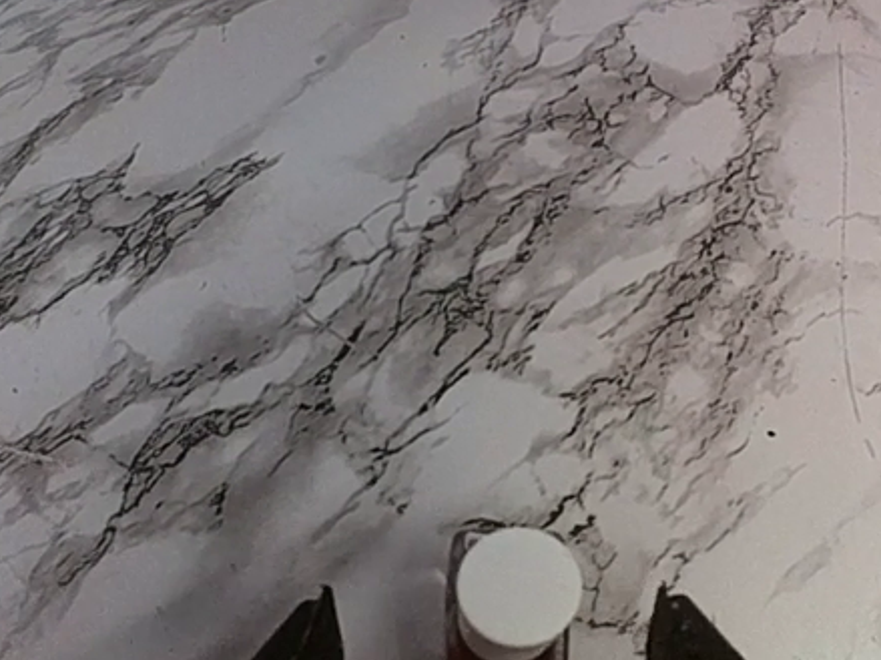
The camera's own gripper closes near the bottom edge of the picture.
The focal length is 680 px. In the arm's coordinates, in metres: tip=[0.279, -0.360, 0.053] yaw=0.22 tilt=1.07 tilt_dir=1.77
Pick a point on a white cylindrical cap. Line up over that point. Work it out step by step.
White cylindrical cap: at (518, 588)
Spot straight below the gripper: (494, 632)
Gap right in the image ≈ 0.003 m
Gap up in the image ≈ 0.003 m
Image right, in the arm's axes = (cos(yaw), sin(yaw)) = (cos(0.22), sin(0.22)) = (0.976, 0.218)
Image up, in the arm's axes = (-sin(yaw), cos(yaw)) = (-0.218, 0.976)
Move = gap right * image right + gap up * image up = 0.003 * (0.976, 0.218) + 0.003 * (-0.218, 0.976) = (0.002, 0.004) m
Goal = tip + move = (0.279, -0.360) + (0.002, 0.004) = (0.281, -0.356) m
Length of the move = sqrt(0.002^2 + 0.004^2) = 0.004 m
Lined up to begin with (within 0.02 m)? 0.004 < 0.02, so yes
